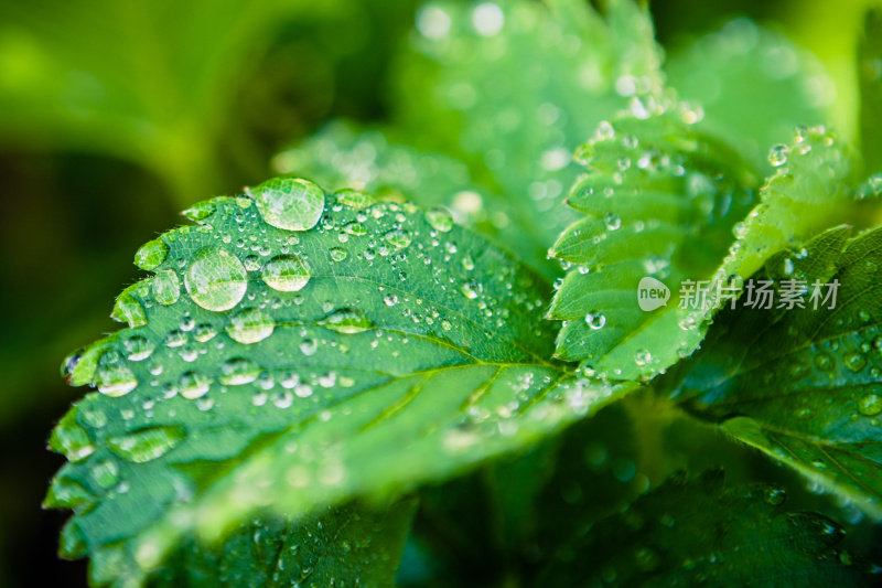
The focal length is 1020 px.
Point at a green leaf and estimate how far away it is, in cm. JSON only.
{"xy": [302, 373], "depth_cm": 9.9}
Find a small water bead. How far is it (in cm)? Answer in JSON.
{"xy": [147, 442], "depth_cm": 9.4}
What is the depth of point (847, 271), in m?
0.107
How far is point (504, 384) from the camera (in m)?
0.102
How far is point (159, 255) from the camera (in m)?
0.103
